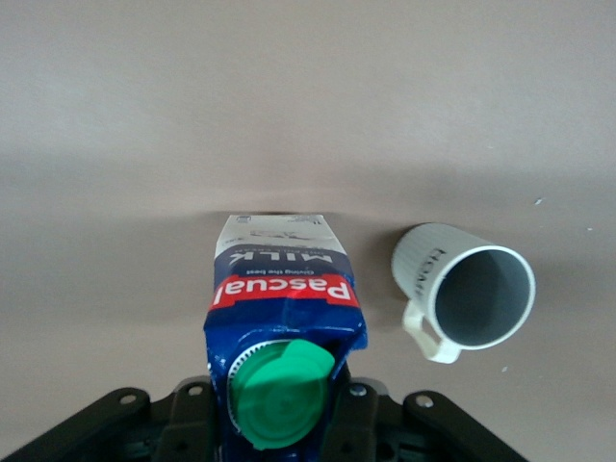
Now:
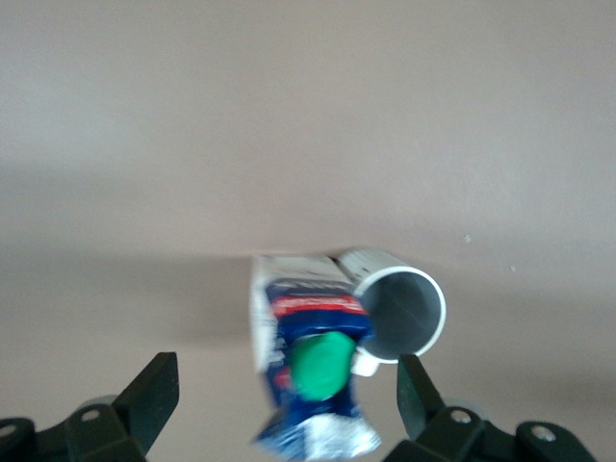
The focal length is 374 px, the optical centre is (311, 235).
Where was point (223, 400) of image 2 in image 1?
hidden
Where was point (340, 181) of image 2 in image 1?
[397, 155]
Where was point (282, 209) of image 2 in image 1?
[338, 192]
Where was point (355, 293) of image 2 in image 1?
[437, 279]
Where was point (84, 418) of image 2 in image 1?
on the gripper
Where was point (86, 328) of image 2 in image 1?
[149, 337]
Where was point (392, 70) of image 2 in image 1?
[448, 21]
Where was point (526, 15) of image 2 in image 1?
out of view
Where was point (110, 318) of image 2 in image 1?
[171, 324]
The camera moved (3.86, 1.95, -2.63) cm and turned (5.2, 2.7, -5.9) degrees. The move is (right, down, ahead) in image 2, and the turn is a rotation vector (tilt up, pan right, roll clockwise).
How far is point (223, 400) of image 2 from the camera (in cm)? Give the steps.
In image 1: hidden, so can't triangulate
Depth by eye ≈ 39.0 cm
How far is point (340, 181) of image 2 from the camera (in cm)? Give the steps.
In image 1: (397, 155)
Lens distortion: small
Without the rotation = (397, 155) rotated by (-5.2, -2.7, 5.9) degrees = (383, 199)
Parallax in x = 383 − 340 = 43 px
Pixels from centre = 383 − 311 = 72 px
Depth = (focal length × move right − pixels from centre × move ahead) / parallax = (374 × 3.86 − 72 × (-2.63)) / 43 = (1443.64 − (-189.36)) / 43 = 1633 / 43 = 38.0 cm
